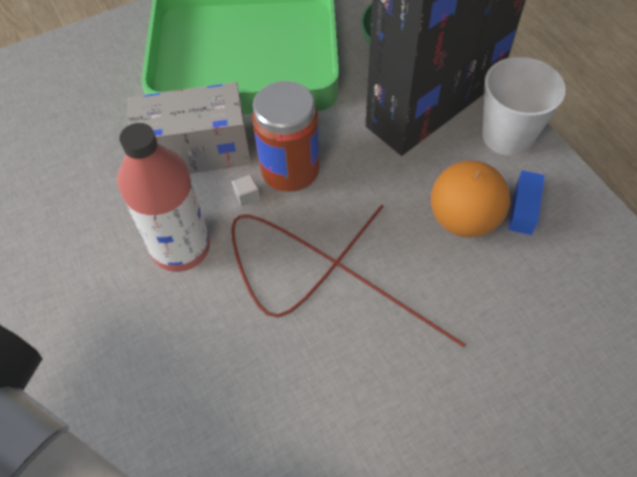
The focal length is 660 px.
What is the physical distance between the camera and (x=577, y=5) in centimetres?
202.2

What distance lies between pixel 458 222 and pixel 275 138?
20.6 centimetres

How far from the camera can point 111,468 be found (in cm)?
35.8

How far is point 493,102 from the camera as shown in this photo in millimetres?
715

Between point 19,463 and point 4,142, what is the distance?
578 mm

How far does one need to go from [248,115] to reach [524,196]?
0.345 m

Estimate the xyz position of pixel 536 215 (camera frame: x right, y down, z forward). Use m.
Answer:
(0.233, -0.024, 0.704)

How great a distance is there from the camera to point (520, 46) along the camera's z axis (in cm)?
193.4

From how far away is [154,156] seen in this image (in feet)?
1.909

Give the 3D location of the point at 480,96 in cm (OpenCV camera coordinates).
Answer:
(20.2, -17.7, 82.6)

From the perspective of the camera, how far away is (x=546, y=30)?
6.454ft

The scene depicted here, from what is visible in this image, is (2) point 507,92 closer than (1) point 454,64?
No

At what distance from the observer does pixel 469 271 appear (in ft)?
2.302

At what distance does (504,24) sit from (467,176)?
0.641 feet

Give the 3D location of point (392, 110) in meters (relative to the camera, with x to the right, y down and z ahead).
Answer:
(0.082, -0.143, 0.739)

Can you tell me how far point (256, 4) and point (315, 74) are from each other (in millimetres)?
160

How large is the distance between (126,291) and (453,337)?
13.48 inches

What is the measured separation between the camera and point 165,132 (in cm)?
71.5

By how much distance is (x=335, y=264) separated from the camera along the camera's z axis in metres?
0.705
